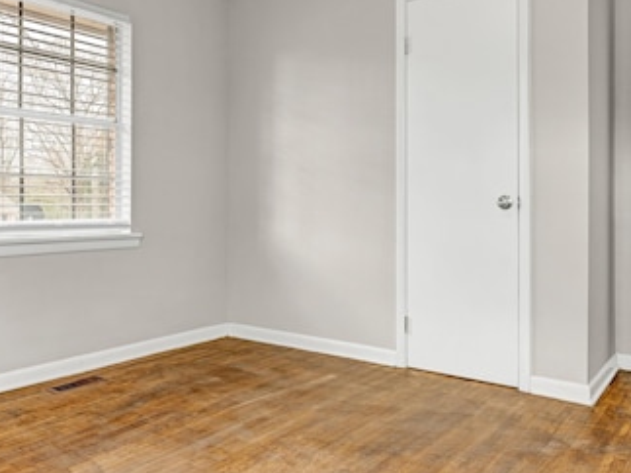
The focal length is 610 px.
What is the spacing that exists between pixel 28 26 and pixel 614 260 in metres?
3.49

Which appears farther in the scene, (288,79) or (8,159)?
(288,79)

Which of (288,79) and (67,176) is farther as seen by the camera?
(288,79)

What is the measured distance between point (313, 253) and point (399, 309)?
721 mm

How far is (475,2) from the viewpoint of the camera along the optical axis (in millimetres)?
3239

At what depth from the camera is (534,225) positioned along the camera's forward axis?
309 cm

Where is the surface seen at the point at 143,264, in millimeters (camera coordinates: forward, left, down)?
(3829, 1077, 175)

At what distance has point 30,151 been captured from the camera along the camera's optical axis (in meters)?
3.24

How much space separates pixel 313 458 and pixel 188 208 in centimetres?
225

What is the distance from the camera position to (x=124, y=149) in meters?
3.69

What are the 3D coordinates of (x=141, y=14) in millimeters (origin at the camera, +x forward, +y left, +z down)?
(3746, 1076, -1374)

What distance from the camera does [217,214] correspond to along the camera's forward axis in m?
4.36

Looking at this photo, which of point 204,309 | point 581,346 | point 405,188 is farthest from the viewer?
point 204,309

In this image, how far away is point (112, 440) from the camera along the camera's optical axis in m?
2.50

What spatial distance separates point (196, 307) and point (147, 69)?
1.61 meters

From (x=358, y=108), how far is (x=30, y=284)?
2.12 metres

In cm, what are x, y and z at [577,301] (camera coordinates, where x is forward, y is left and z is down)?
(297, -127, 32)

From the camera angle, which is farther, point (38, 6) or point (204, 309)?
point (204, 309)

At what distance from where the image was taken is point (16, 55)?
124 inches

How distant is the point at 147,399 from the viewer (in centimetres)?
301

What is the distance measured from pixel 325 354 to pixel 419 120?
158 centimetres

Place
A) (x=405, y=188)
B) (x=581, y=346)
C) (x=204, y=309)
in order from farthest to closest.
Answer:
(x=204, y=309) → (x=405, y=188) → (x=581, y=346)

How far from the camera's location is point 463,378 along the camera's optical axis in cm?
335
